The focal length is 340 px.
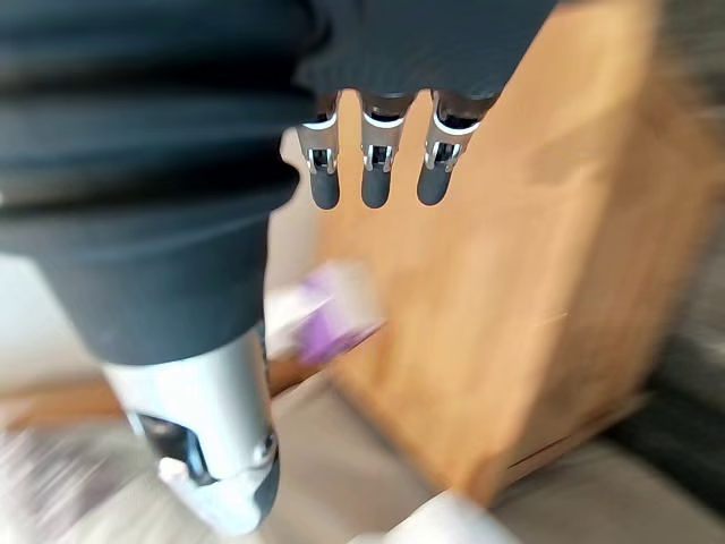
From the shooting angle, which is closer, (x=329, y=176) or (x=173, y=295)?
(x=173, y=295)

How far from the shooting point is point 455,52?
0.206 feet

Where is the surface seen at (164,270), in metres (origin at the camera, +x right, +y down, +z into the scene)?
(-0.031, -0.003, 0.057)

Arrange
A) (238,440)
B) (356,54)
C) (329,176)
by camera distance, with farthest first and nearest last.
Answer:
(329,176) → (238,440) → (356,54)

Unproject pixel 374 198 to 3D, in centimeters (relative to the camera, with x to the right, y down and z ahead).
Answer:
(1.1, -4.5, 17.7)

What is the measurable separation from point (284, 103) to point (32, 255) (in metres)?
0.04

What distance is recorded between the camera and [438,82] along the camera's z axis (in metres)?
0.07

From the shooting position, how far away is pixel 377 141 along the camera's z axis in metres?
0.14

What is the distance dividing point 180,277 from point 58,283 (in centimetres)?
2.0

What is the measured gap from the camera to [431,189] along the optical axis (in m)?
0.16

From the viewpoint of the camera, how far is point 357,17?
0.05 meters

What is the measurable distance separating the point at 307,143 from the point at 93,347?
0.10 meters

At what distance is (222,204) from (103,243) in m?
0.02

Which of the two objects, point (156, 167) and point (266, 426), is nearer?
point (156, 167)

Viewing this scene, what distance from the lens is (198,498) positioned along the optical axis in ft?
0.29

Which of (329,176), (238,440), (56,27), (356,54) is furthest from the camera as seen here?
(329,176)

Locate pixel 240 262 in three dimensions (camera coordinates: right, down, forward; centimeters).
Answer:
(-2.1, -0.4, 6.4)

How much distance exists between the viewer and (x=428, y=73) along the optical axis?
6.6 cm

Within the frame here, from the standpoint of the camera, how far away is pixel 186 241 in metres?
0.06

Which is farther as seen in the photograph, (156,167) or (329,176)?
(329,176)

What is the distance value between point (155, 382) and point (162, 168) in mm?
44

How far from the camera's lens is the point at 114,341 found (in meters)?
0.06
